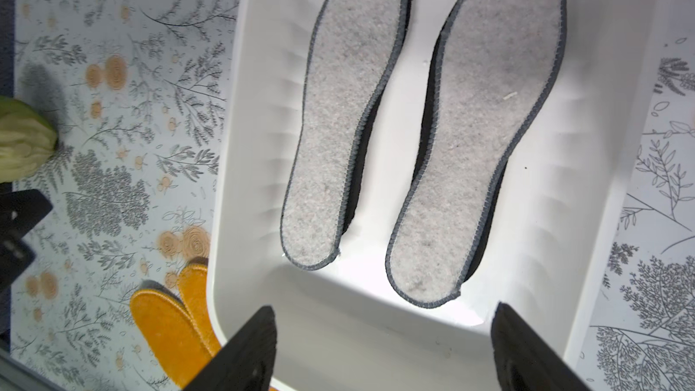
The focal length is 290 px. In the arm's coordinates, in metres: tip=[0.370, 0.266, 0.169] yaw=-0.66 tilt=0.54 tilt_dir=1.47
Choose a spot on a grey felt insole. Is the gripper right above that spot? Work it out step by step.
Grey felt insole: at (497, 59)
Where the gripper would land: (434, 226)
Error right in the image ≈ 0.042 m
Error up in the image ≈ 0.115 m
Image right, in the arm's axes = (cos(yaw), sin(yaw)) = (cos(-0.66), sin(-0.66)) = (0.790, -0.613)
Image up, in the arm's axes = (-sin(yaw), cos(yaw)) = (0.613, 0.790)
Move = error right * image right + error up * image up = 0.042 * (0.790, -0.613) + 0.115 * (0.613, 0.790) = (0.104, 0.065) m
Target = tip + move = (0.370, 0.266) + (0.104, 0.065) = (0.474, 0.331) m
Length of the move = sqrt(0.104^2 + 0.065^2) = 0.123 m
Lined up (within 0.02 m)? 0.123 >= 0.02, so no
